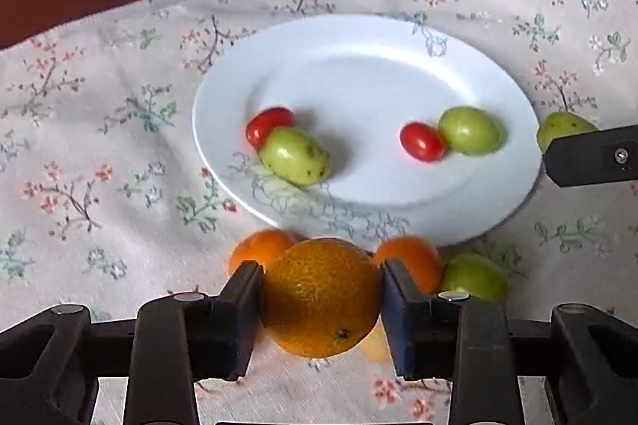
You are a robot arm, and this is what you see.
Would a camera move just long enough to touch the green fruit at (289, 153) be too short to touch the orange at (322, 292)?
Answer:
No
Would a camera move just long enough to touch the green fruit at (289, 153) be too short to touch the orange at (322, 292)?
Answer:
No
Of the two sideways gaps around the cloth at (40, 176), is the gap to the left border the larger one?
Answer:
No
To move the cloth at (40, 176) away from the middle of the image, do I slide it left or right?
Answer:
Left
